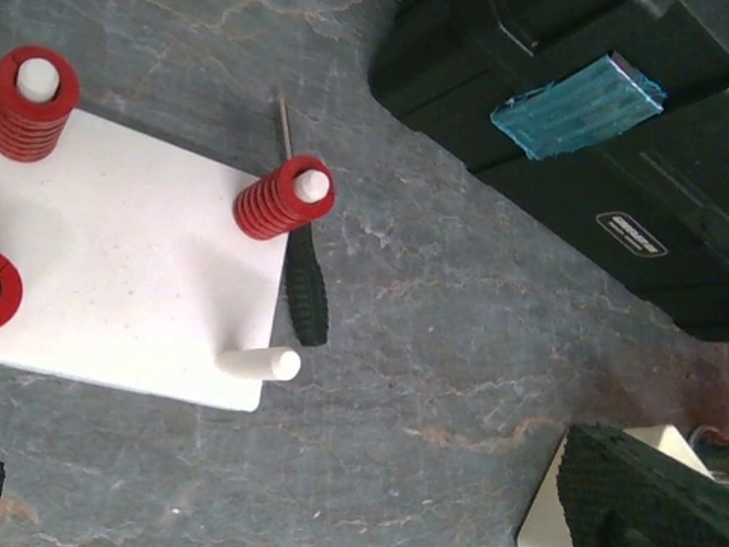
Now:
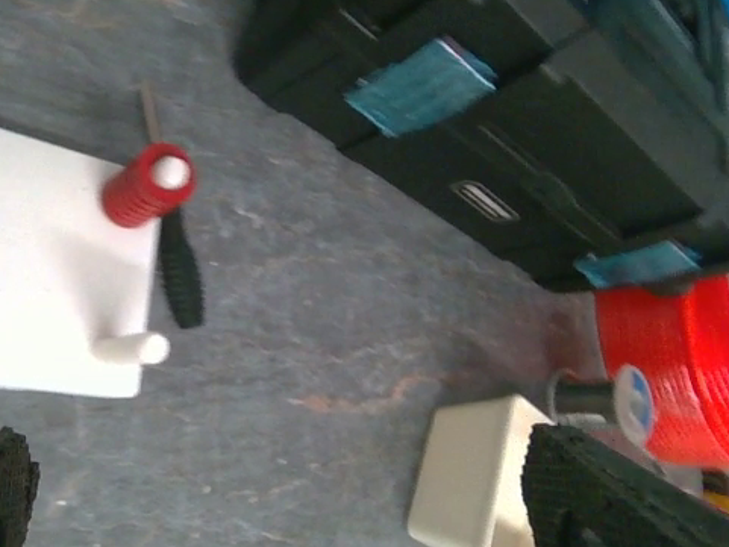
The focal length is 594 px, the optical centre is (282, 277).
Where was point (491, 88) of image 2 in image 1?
[659, 110]
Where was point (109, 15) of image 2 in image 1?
[252, 28]
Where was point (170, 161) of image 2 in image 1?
[312, 174]
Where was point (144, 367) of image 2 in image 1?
[265, 382]
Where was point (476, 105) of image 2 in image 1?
[639, 128]
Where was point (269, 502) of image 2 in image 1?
[378, 535]
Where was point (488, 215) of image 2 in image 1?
[632, 250]
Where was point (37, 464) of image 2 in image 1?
[155, 470]
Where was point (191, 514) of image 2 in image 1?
[300, 538]
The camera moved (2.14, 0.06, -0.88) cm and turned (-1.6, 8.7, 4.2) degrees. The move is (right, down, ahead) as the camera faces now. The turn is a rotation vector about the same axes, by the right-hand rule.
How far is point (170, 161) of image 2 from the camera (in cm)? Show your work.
In image 1: (312, 174)
Lens distortion: small
With the camera's turn undone = (312, 174) rotated by (1.6, -8.7, -4.2) degrees = (213, 158)
Disparity in x = 213 − 170 = 43 px
Pixels from centre = 213 − 282 = -69 px
Depth = (focal length × move right − pixels from centre × move ahead) / disparity = (594 × 2.14 − (-69) × (-0.88)) / 43 = (1271.16 − 60.72) / 43 = 1210.44 / 43 = 28.1 cm
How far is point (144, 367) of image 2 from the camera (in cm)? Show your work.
In image 1: (265, 382)
Lens distortion: small
With the camera's turn undone = (265, 382) rotated by (1.6, -8.7, -4.2) degrees = (181, 371)
Disparity in x = 181 − 144 = 37 px
Pixels from centre = 181 − 282 = -101 px
Depth = (focal length × move right − pixels from centre × move ahead) / disparity = (594 × 2.14 − (-101) × (-0.88)) / 37 = (1271.16 − 88.88) / 37 = 1182.28 / 37 = 32.0 cm
